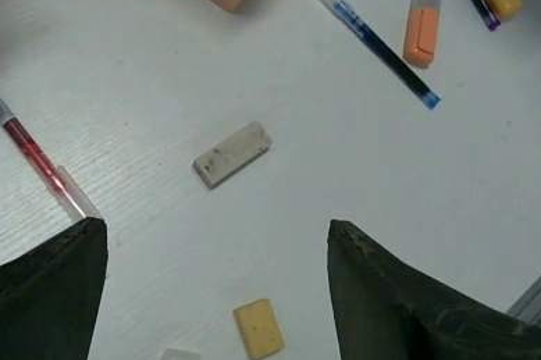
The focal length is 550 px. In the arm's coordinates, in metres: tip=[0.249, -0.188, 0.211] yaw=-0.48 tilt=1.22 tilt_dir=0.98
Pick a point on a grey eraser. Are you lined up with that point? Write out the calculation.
Grey eraser: at (249, 143)
Spot straight below the gripper: (131, 295)
Offset right in the picture ~ 0.072 m
Offset up in the picture ~ 0.102 m
Picture right, in the arm's axes = (cos(yaw), sin(yaw)) = (cos(-0.48), sin(-0.48)) = (0.887, -0.462)
Picture up, in the arm's axes = (-sin(yaw), cos(yaw)) = (0.462, 0.887)
Move = offset right * picture right + offset up * picture up = 0.072 * (0.887, -0.462) + 0.102 * (0.462, 0.887) = (0.111, 0.057) m
Goal = tip + move = (0.249, -0.188) + (0.111, 0.057) = (0.360, -0.131) m
Distance to move = sqrt(0.111**2 + 0.057**2) = 0.125 m
Lined up (within 0.02 m)? 0.125 >= 0.02, so no
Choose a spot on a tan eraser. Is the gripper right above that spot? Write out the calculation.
Tan eraser: at (259, 325)
Spot straight below the gripper: (131, 295)
Offset right in the picture ~ 0.079 m
Offset up in the picture ~ -0.017 m
Picture right, in the arm's axes = (cos(yaw), sin(yaw)) = (cos(-0.48), sin(-0.48)) = (0.887, -0.462)
Picture up, in the arm's axes = (-sin(yaw), cos(yaw)) = (0.462, 0.887)
Move = offset right * picture right + offset up * picture up = 0.079 * (0.887, -0.462) + (-0.017) * (0.462, 0.887) = (0.062, -0.052) m
Goal = tip + move = (0.249, -0.188) + (0.062, -0.052) = (0.311, -0.240) m
Distance to move = sqrt(0.062**2 + (-0.052)**2) = 0.081 m
Lined up (within 0.02 m)? 0.081 >= 0.02, so no
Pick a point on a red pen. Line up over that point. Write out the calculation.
Red pen: at (67, 192)
Spot straight below the gripper: (131, 295)
Offset right in the picture ~ -0.043 m
Offset up in the picture ~ 0.060 m
Picture right, in the arm's axes = (cos(yaw), sin(yaw)) = (cos(-0.48), sin(-0.48)) = (0.887, -0.462)
Picture up, in the arm's axes = (-sin(yaw), cos(yaw)) = (0.462, 0.887)
Move = offset right * picture right + offset up * picture up = -0.043 * (0.887, -0.462) + 0.060 * (0.462, 0.887) = (-0.010, 0.073) m
Goal = tip + move = (0.249, -0.188) + (-0.010, 0.073) = (0.239, -0.115) m
Distance to move = sqrt((-0.010)**2 + 0.073**2) = 0.074 m
Lined up before the move (within 0.02 m)? 0.074 >= 0.02, so no
